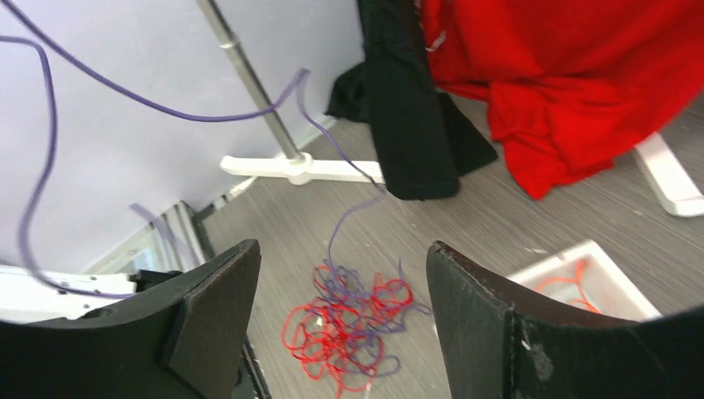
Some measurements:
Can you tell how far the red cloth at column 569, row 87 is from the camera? 50.8 centimetres.
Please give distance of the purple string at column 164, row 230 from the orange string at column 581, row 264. 69.2 centimetres.
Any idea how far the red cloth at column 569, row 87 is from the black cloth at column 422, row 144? 30.8 centimetres.
